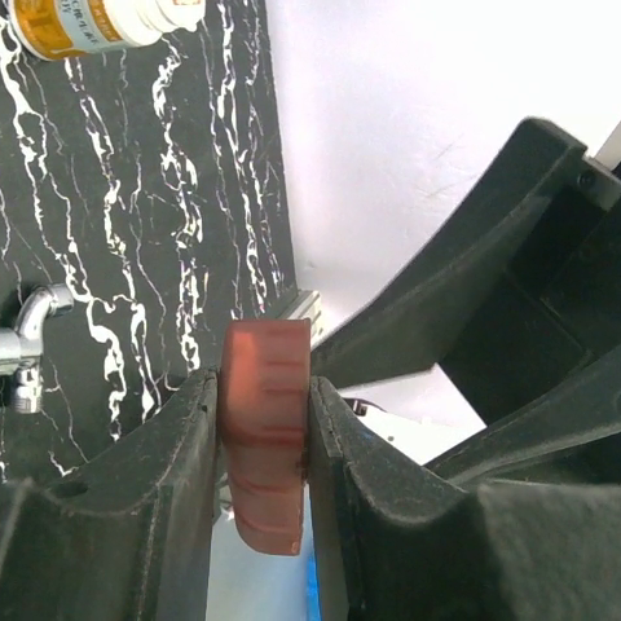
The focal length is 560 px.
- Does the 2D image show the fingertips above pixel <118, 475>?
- Yes.
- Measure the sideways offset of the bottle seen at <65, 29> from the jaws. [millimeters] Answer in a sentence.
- Measured left/right from the fingertips, the bottle seen at <65, 29> sits 117 millimeters left.
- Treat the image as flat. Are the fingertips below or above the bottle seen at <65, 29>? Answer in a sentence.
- In the image, the fingertips are below the bottle seen at <65, 29>.
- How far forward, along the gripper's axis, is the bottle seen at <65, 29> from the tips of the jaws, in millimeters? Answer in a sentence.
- In the pointing direction, the distance still to close between the jaws and the bottle seen at <65, 29> is 251 millimeters.
